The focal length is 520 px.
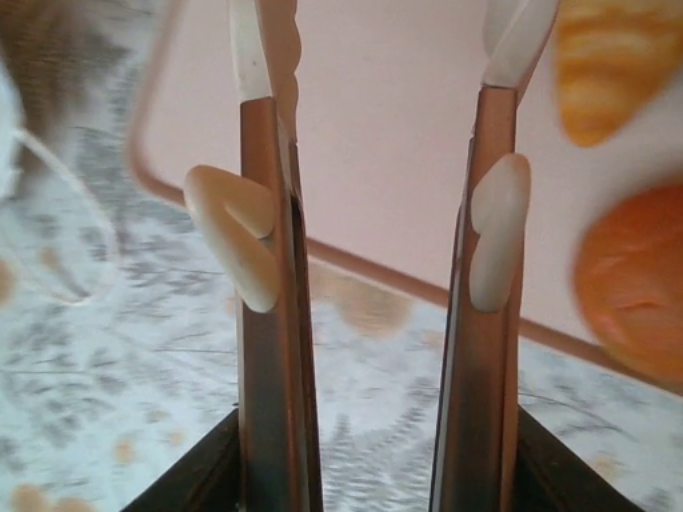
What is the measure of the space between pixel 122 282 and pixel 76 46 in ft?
0.532

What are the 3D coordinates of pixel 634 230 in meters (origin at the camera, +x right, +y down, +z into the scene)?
(0.129, -0.011, 0.222)

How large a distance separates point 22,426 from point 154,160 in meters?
0.212

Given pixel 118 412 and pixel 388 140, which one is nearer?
pixel 388 140

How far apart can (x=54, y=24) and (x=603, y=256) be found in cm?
37.4

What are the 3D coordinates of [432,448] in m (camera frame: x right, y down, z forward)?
(0.052, 0.109, 0.291)

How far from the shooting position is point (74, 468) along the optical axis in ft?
1.181

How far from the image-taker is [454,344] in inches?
2.97

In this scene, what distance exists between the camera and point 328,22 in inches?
11.89

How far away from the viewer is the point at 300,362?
81 mm

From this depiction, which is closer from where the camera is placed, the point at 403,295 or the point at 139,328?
the point at 403,295

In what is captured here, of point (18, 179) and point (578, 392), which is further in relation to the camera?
point (18, 179)

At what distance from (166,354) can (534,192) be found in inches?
9.64

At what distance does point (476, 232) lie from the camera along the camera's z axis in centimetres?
7.6

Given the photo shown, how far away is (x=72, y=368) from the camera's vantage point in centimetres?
35.9

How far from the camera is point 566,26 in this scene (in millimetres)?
236

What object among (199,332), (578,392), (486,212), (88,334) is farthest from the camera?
(88,334)

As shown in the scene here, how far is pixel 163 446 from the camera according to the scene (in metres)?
0.340

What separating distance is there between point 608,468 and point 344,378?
0.490 ft

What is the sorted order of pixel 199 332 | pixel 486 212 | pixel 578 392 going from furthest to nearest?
pixel 199 332, pixel 578 392, pixel 486 212

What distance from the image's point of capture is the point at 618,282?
0.223 meters

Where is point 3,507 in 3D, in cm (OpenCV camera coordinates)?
(-24.0, 17.9, 37.7)

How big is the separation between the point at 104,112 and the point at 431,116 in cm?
21.6
